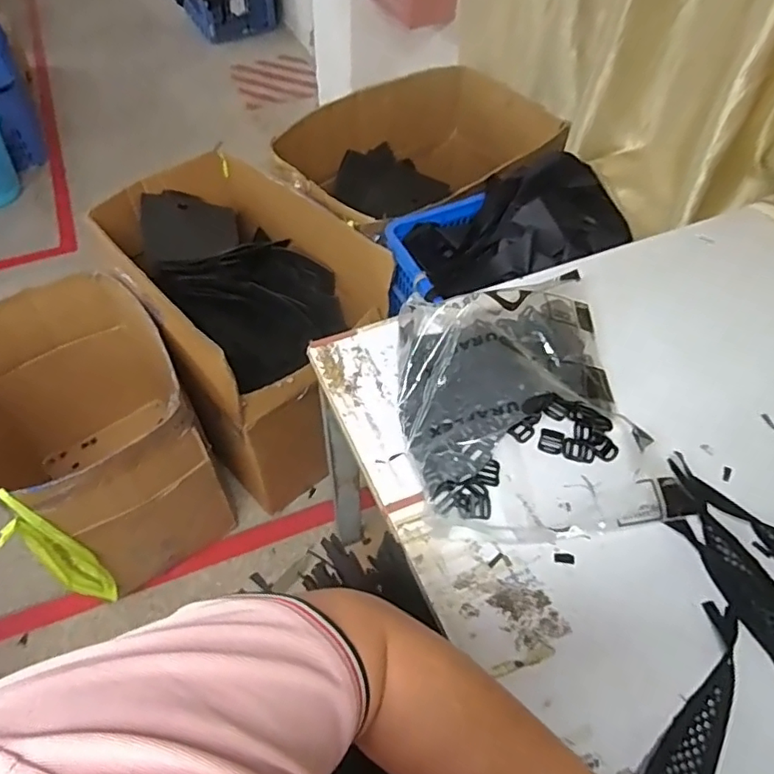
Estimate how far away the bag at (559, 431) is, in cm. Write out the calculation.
Endpoints: (405, 309), (692, 512)
Actual size ≈ 40.7 cm
Size in pixels = √((692 − 405)² + (512 − 309)²) = 352 px
Focal length ≈ 560 px
Distance from the camera = focal length × actual size / size in pixels = 560 × 40.7 / 352 = 64.8 cm
